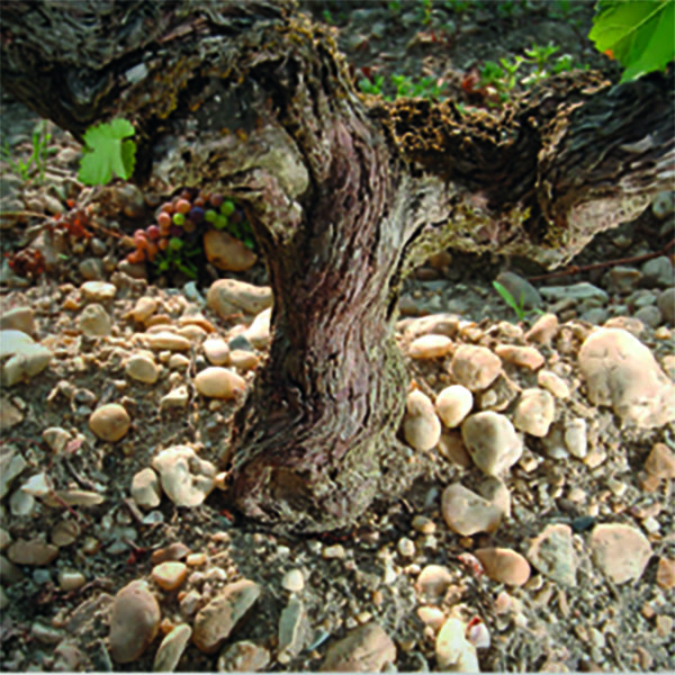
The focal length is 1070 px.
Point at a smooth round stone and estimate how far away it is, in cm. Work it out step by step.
Position in the image: (133, 621)
Edge pixels: (124, 663), (142, 581)
Apparent size = sqrt((142 - 124)^2 + (663 - 581)^2) = 84 px
Real size ≈ 8.7 cm
Depth = focal length * real size / apparent size = 1070 * 8.7 / 84 = 110.8 cm
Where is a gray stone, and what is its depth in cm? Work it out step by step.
Position in the image: (627, 378)
Edge pixels: (587, 338), (668, 421)
Apparent size = sqrt((668 - 587)^2 + (421 - 338)^2) = 116 px
Real size ≈ 14.3 cm
Depth = focal length * real size / apparent size = 1070 * 14.3 / 116 = 131.9 cm
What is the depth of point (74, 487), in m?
1.21
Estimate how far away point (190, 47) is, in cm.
92.3
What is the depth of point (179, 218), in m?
1.53
